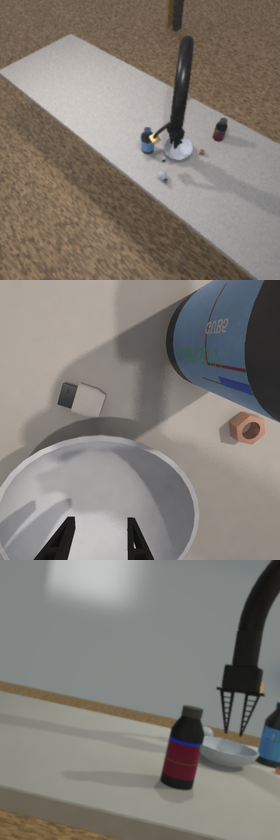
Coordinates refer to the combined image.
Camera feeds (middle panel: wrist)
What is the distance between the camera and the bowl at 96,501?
0.161 meters
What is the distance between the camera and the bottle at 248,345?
0.060 meters
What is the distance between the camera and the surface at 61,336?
0.125 meters
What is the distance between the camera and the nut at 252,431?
0.161 meters
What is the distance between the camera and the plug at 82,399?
0.131 meters
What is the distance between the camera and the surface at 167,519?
0.160 meters
